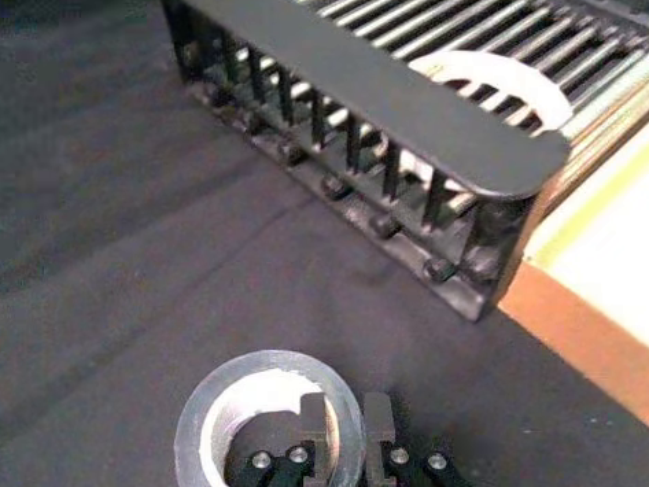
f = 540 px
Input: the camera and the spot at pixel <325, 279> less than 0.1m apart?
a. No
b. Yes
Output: a. No
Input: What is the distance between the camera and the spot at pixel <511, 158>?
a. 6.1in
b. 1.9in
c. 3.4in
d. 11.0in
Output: a. 6.1in
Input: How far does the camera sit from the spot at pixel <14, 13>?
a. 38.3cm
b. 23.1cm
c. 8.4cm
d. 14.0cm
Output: a. 38.3cm
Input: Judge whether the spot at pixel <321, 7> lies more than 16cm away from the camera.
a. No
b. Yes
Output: b. Yes
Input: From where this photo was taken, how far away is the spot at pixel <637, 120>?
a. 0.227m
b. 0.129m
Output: a. 0.227m
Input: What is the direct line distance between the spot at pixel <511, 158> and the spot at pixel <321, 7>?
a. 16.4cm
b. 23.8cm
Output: b. 23.8cm
